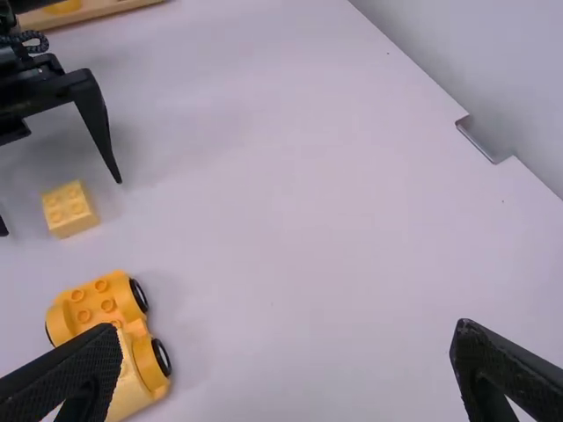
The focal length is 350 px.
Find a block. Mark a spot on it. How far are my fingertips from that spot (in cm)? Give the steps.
Where the fingertips would meet: at (285, 341), depth ≈ 9.5 cm
Block: at (69, 210), depth ≈ 27.5 cm
Ahead = object depth − fingertip depth = 27.5 − 9.5 = 18.0 cm
Right of the fingertips ≈ -17.2 cm
Down from the fingertips ≈ -3.8 cm
Total distance = √(ahead² + right² + down²) = √(18.0² + (-17.2)² + (-3.8)²) = 25.2 cm
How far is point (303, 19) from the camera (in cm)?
44.7
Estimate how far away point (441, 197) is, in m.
0.336
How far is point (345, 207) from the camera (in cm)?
32.0
